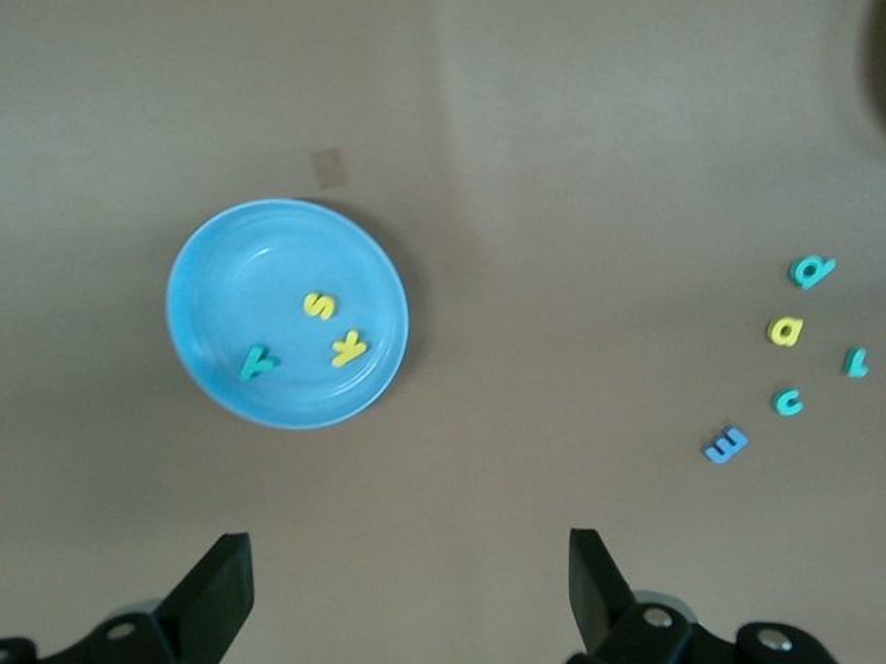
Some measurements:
* **fingers to the blue plate at <208, 291> forward along the gripper's axis:** 29.0 cm.
* **lateral move to align with the blue plate at <208, 291>:** Left 19.0 cm.
